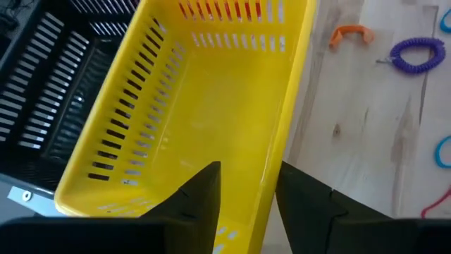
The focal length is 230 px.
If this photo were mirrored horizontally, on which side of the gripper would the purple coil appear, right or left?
left
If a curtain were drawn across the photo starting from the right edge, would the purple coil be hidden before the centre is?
yes
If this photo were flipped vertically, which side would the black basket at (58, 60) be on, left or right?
left
